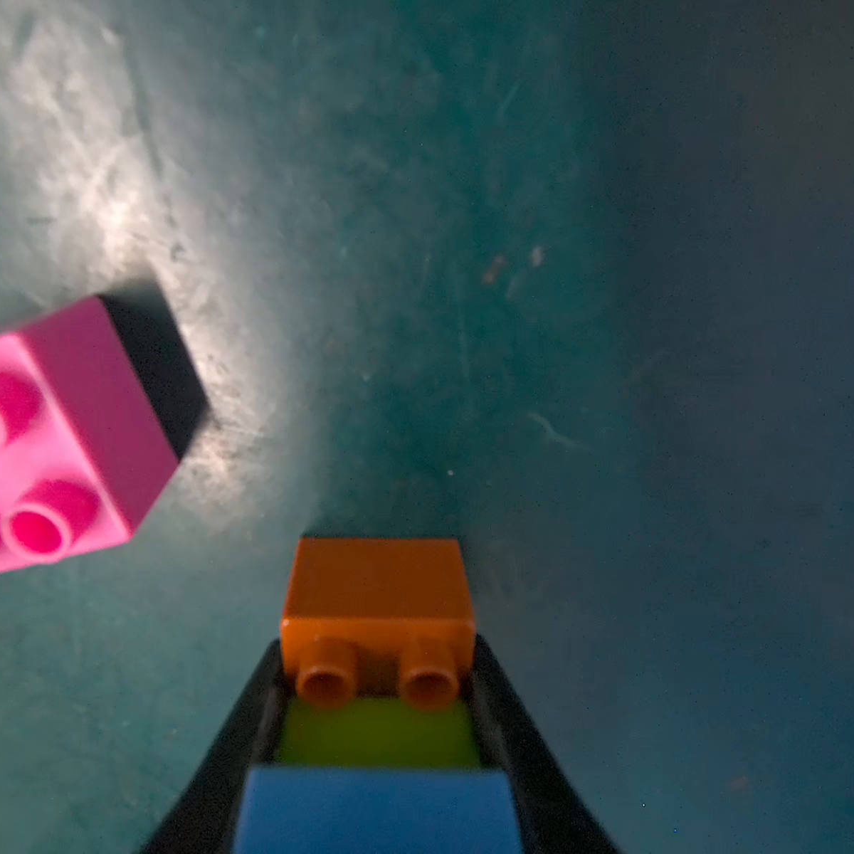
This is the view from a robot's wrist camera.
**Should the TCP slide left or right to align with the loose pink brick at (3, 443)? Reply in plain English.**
For alignment with the loose pink brick at (3, 443), the direction of travel is left.

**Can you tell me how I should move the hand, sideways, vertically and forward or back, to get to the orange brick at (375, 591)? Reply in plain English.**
In the tool frame, the orange brick at (375, 591) is offset from the fingertips by 0.3 centimeters to the left, 2.8 centimeters up and 0.3 centimeters back.

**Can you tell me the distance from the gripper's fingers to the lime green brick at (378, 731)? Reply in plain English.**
The Euclidean distance from the gripper fingertips to the lime green brick at (378, 731) is 2.4 centimeters.

